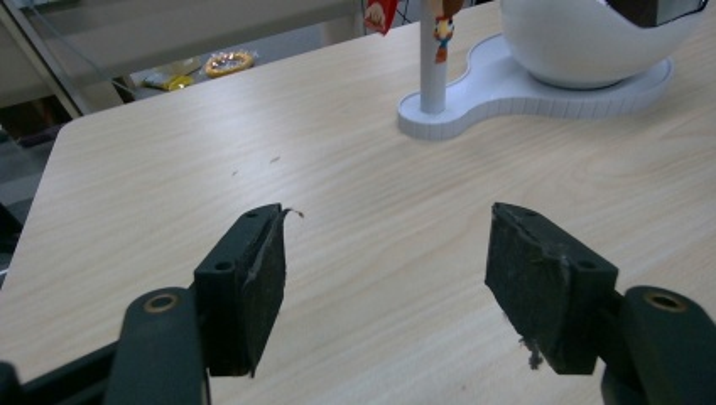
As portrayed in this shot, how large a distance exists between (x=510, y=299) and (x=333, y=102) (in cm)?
29.4

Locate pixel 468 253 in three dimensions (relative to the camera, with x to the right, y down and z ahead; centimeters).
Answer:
(6.2, 2.9, 20.5)

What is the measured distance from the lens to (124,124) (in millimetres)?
362

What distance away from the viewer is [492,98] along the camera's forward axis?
0.299 metres

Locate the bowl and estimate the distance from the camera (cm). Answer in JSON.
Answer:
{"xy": [583, 43], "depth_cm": 25.1}

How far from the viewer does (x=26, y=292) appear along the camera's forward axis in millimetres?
214

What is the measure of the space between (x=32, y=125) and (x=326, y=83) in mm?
2018

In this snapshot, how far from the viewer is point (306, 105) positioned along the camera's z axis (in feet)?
1.154

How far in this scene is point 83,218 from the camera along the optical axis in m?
0.259

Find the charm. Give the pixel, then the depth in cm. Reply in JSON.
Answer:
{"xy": [441, 29], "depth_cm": 25.1}

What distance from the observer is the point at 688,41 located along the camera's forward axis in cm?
37.4

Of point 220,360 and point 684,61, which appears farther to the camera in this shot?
point 684,61

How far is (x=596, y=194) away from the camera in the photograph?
22.9cm

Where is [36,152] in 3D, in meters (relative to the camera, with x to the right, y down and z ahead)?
(-1.501, -0.234, 1.695)

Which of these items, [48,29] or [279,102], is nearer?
[279,102]

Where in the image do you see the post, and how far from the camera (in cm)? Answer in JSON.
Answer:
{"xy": [433, 58], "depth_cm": 26.8}

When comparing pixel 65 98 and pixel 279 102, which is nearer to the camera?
pixel 279 102

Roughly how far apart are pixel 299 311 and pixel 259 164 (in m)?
0.139

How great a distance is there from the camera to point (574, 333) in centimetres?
7.2

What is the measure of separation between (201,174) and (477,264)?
213 mm
